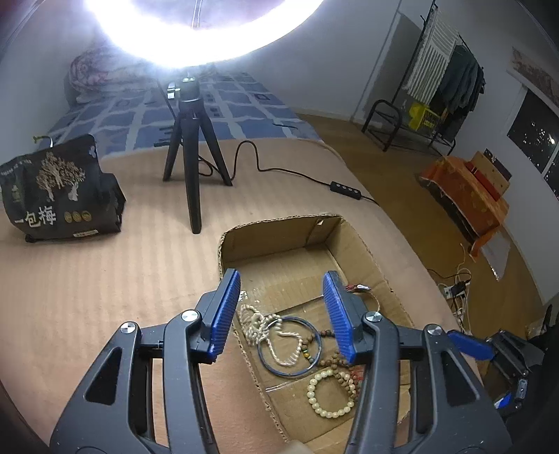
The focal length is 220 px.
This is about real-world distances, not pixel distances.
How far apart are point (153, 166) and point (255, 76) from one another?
129.7 centimetres

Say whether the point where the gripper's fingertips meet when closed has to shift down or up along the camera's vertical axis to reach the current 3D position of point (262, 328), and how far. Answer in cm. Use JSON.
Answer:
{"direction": "down", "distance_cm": 8.2}

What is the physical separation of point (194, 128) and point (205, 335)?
23.6cm

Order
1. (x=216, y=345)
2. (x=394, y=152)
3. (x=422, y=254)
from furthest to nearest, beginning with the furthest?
1. (x=394, y=152)
2. (x=422, y=254)
3. (x=216, y=345)

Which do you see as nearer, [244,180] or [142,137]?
[244,180]

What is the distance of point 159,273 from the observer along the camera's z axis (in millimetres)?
230

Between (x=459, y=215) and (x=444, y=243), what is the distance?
0.397 metres

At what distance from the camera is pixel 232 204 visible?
0.340 meters

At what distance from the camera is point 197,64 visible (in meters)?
0.175

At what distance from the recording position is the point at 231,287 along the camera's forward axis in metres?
0.102

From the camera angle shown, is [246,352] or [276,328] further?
[276,328]

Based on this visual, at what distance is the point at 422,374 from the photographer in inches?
1.92

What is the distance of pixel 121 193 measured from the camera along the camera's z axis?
0.262m

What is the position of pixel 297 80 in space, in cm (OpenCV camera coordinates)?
(13.6, -108.5, 140.3)

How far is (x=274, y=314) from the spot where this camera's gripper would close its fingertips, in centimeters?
11.8

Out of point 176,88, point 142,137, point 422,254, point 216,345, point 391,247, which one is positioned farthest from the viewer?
point 422,254

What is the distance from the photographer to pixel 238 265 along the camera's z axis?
258mm

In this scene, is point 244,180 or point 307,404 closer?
point 307,404

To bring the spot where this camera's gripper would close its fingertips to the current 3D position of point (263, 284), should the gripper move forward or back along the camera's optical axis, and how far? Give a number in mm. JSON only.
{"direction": "forward", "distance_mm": 119}

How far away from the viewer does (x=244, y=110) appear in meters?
0.652

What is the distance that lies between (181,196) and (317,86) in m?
1.645

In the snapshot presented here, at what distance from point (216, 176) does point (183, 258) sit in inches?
7.03

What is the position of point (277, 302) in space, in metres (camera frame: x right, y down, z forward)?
(-0.003, 0.095, 0.238)

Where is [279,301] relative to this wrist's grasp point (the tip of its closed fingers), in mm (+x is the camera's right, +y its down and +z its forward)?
(-1, 60, 109)

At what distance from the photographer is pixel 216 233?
0.965ft

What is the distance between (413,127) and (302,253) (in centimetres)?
201.3

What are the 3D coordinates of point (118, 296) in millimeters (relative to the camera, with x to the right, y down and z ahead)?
(-193, 91, 193)
